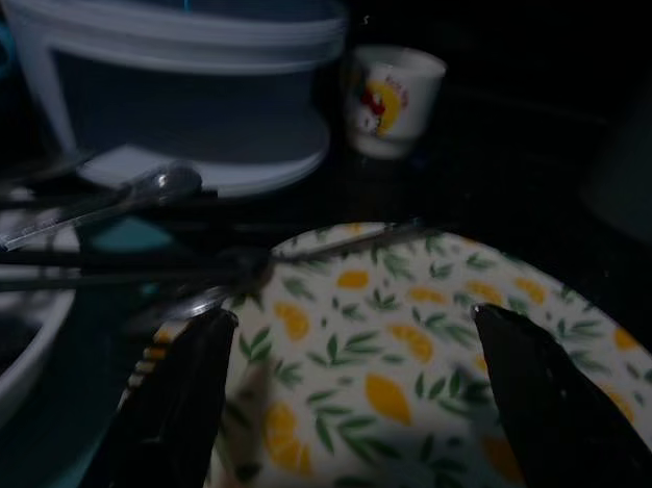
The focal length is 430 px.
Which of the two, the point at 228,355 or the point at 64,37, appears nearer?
the point at 228,355

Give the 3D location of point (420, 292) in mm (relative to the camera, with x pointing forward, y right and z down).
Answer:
(219, 49, 25)

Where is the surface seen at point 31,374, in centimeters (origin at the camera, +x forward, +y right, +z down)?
(12.5, -8.7, 3.9)

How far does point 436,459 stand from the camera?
147mm

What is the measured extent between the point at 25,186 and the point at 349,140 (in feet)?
0.83

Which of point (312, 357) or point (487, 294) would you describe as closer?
point (312, 357)

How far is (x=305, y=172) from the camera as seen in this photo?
30.4 centimetres

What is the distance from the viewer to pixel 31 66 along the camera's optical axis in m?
0.24

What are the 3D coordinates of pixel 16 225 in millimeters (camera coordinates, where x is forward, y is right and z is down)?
(177, -130, -8)

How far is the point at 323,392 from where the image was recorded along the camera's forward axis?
0.531 feet

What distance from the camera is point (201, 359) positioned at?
0.08 m

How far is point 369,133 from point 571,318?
8.93 inches

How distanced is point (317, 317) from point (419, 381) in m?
0.05

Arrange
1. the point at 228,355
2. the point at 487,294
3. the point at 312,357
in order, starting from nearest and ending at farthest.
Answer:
the point at 228,355, the point at 312,357, the point at 487,294

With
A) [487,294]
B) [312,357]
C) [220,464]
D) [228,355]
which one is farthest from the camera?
[487,294]

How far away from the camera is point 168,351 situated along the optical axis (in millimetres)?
85

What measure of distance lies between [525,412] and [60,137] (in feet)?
0.96

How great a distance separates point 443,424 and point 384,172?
9.45 inches

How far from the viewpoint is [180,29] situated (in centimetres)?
20.6

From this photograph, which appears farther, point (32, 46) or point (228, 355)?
point (32, 46)

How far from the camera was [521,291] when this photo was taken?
0.739ft

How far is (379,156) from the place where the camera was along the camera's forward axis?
0.38 metres

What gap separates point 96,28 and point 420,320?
0.22 metres
